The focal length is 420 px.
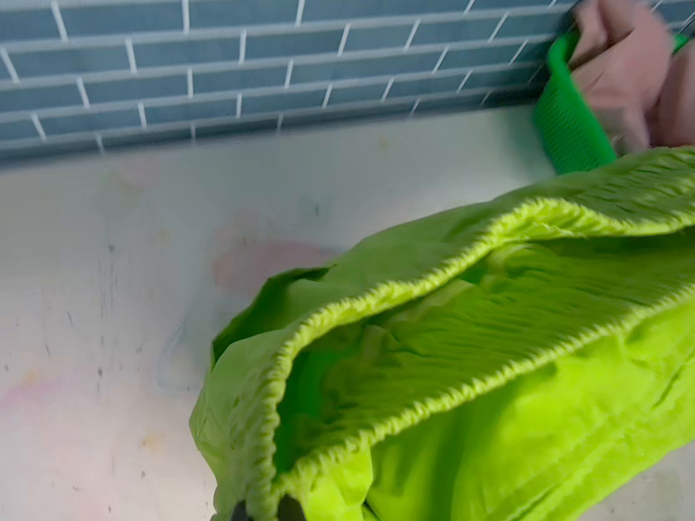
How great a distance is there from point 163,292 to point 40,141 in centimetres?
24.0

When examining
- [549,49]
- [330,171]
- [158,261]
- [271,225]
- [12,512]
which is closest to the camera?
[12,512]

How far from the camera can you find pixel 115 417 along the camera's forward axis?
371 millimetres

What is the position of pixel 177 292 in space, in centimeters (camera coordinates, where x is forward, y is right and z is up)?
(44.4, -19.4, -3.4)

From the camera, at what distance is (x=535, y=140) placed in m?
0.728

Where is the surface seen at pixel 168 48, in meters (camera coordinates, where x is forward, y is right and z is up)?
(0.428, -0.196, 0.214)

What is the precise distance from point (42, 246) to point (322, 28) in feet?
1.310

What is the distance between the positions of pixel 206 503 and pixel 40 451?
0.536 ft

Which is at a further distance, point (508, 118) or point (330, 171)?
point (508, 118)

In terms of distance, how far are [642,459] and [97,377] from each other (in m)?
0.424

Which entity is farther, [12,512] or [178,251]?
[178,251]

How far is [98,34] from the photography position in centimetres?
38.2

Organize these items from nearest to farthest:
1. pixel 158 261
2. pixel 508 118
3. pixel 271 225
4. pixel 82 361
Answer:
pixel 82 361, pixel 158 261, pixel 271 225, pixel 508 118

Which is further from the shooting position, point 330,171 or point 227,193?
point 330,171

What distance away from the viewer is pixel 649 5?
2.140ft

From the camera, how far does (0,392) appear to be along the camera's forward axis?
34.7 centimetres

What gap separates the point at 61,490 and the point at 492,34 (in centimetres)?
70.8

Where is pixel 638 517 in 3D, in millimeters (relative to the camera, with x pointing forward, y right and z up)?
(497, 292, -250)

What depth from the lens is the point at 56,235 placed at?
0.434 m

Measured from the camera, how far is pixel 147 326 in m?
0.417

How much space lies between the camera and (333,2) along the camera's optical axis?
46.8cm

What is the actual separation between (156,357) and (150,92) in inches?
11.41

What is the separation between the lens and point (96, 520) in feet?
1.087
